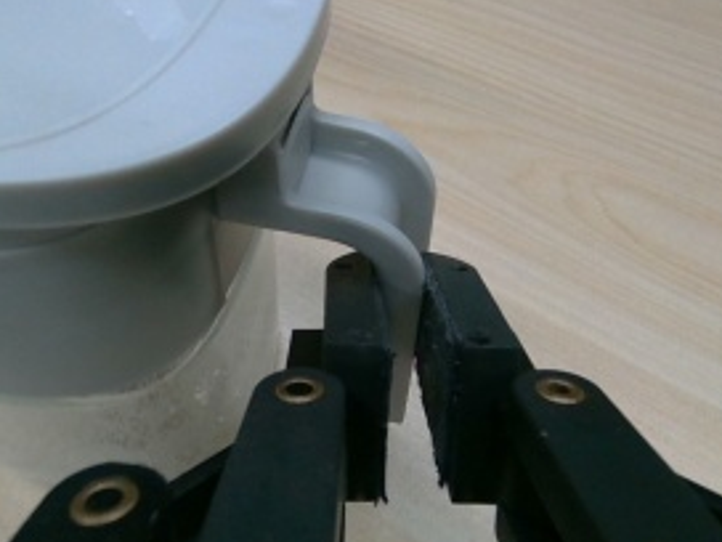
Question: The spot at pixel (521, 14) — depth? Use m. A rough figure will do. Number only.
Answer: 0.30

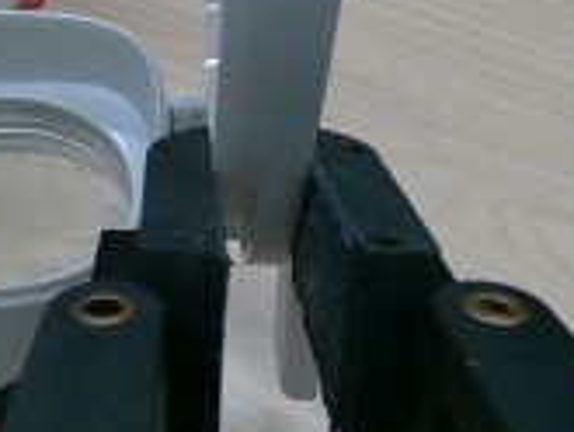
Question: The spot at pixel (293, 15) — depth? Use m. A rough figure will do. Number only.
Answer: 0.08

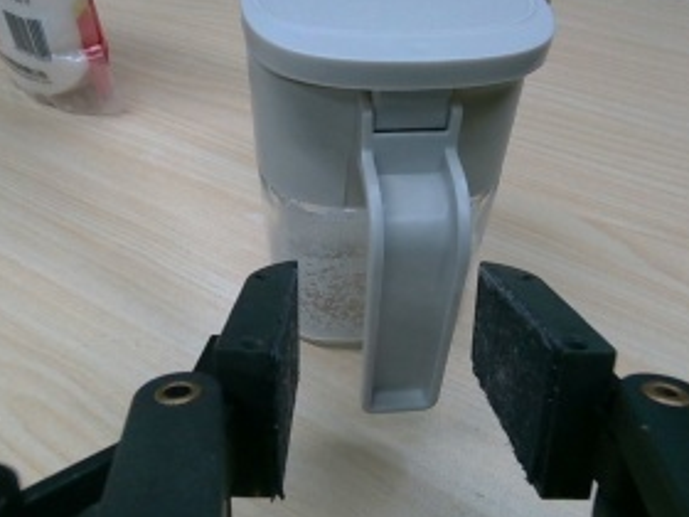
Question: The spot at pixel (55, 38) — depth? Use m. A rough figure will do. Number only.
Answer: 0.26

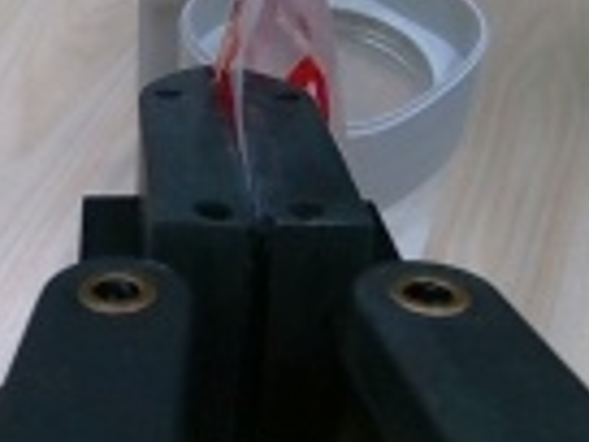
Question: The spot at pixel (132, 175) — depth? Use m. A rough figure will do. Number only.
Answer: 0.36

